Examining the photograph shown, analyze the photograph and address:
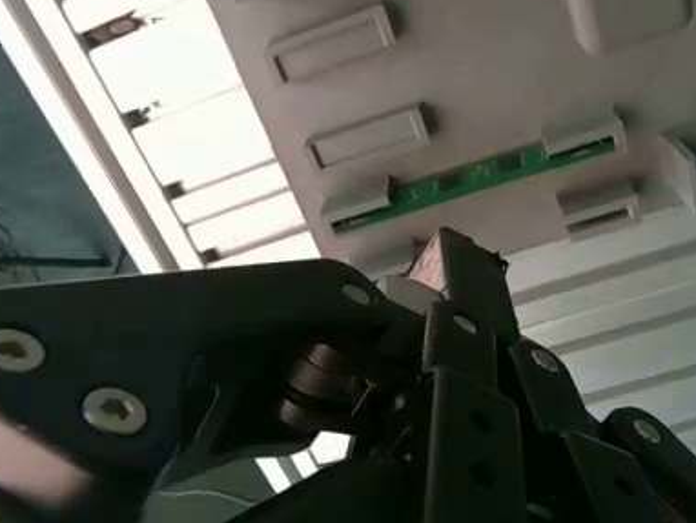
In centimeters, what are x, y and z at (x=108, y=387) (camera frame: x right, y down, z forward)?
(-2.6, 1.4, 8.0)

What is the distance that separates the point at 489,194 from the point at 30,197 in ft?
3.828

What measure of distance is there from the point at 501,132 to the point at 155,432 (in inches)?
11.52

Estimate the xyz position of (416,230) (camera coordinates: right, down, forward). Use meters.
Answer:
(0.035, -0.016, 0.371)

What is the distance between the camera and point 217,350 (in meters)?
0.097

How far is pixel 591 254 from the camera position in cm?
37.2

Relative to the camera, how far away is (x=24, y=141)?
1.287 m

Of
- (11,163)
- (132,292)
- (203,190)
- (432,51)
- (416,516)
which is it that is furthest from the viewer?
(11,163)

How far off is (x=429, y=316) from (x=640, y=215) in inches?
9.52

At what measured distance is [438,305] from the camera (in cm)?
12.9

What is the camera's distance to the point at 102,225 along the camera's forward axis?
1.345m

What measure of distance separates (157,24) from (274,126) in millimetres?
69

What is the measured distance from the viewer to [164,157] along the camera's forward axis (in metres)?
0.377

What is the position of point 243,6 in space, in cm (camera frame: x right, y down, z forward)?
(-4.6, -11.2, 33.2)

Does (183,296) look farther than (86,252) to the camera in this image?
No

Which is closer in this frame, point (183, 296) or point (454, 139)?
point (183, 296)

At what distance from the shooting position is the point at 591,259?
0.373 m

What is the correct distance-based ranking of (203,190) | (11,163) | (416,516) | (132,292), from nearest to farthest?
(416,516)
(132,292)
(203,190)
(11,163)

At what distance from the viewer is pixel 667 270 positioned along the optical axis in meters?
0.371

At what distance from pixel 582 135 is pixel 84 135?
0.792 ft

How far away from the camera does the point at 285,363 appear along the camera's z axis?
0.110m

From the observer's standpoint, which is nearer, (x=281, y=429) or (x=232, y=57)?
(x=281, y=429)

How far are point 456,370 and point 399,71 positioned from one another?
248 millimetres
